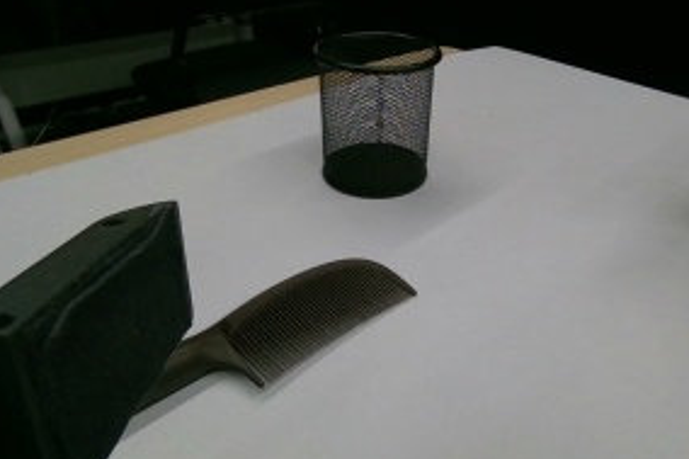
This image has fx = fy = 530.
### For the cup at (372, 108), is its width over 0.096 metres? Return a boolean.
false

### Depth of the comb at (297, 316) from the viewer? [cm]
27.5 centimetres

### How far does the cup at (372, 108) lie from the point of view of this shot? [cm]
35.4 centimetres

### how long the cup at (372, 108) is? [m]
0.127 metres

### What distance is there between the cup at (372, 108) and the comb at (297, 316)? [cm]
15.2 centimetres

